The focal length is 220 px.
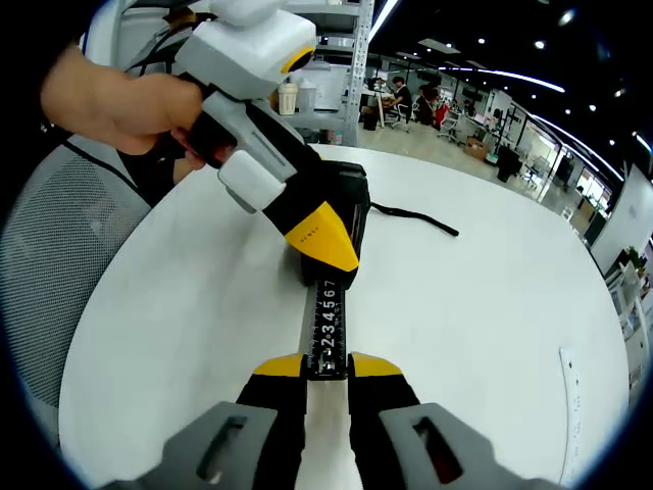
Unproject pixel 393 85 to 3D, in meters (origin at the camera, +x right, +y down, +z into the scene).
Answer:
(1.207, -3.173, 3.057)

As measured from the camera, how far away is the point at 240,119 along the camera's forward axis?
93mm

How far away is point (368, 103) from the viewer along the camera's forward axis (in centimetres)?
318.5

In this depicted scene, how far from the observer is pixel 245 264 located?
0.186 m

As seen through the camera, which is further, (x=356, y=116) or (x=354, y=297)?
(x=356, y=116)

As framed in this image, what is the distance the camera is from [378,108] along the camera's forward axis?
10.547 feet

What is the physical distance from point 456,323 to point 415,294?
47 mm

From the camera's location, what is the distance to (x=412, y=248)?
0.721 ft

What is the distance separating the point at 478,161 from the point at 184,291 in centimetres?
467.0

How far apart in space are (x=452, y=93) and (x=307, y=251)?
604.9cm

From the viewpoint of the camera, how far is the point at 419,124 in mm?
4059

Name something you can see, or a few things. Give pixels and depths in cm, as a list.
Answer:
- case [343,209]: 13.9 cm
- strap [430,219]: 25.3 cm
- blade [328,328]: 13.2 cm

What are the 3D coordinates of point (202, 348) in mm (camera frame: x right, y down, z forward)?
(-94, 71, 127)

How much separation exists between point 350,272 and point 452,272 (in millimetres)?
121

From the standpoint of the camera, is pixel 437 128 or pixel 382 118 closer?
pixel 382 118

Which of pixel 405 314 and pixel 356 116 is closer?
pixel 405 314

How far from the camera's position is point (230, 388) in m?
0.112

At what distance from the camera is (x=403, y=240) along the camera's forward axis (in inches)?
8.95
